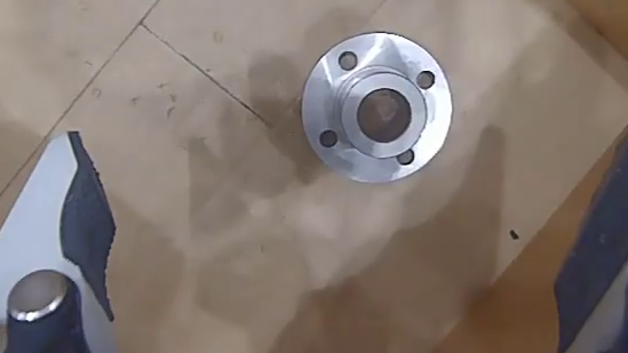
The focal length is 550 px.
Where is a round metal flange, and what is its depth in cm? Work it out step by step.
Pixel: (379, 98)
Edges: (376, 32), (376, 182)
Apparent span = 182 − 32 = 150 px
Real span ≈ 5.6 cm
Depth = focal length × real span ÷ apparent span = 550 × 5.6 ÷ 150 = 20.5 cm
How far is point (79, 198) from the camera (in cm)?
10.3
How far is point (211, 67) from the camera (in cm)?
20.4
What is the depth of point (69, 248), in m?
0.093
